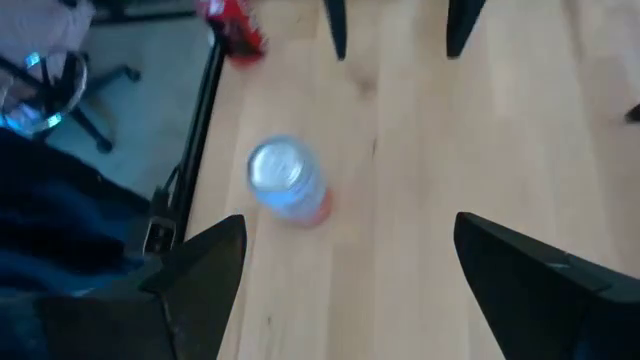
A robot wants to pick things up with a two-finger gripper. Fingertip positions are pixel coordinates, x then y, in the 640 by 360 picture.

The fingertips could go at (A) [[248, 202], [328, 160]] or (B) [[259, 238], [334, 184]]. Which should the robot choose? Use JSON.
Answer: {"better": "A", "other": "slips"}

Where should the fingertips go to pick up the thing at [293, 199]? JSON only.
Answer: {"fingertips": [[252, 208], [323, 154]]}

